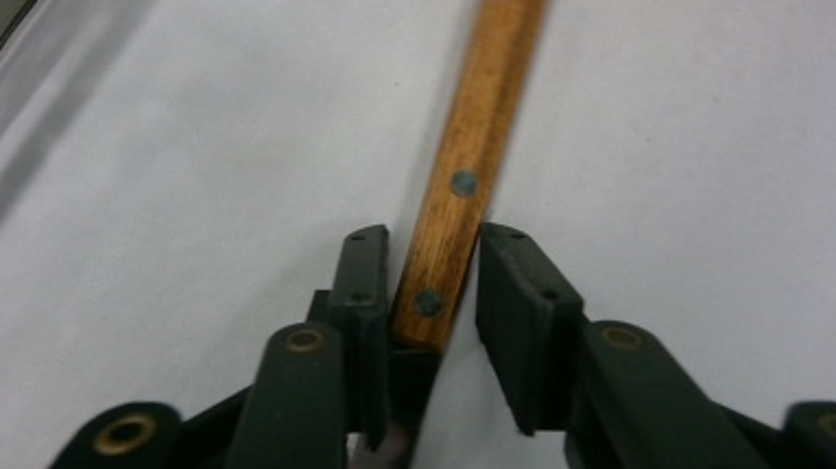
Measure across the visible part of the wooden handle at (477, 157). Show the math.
Real size ≈ 1.3 cm
Edges: (442, 147), (499, 163)
Size in pixels = sqrt((499 - 442)^2 + (163 - 147)^2) = 59 px
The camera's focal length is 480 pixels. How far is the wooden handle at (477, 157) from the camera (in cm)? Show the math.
Depth = focal length * real size / size in pixels = 480 * 1.3 / 59 = 10.6 cm
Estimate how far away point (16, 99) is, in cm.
11.8
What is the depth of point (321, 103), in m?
0.12
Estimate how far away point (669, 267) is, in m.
0.11
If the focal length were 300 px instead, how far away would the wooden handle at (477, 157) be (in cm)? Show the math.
Depth = focal length * real size / size in pixels = 300 * 1.3 / 59 = 6.6 cm
